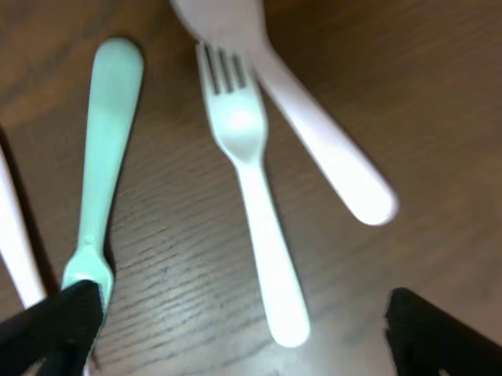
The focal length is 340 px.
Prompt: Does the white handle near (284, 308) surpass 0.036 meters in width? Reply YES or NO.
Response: NO

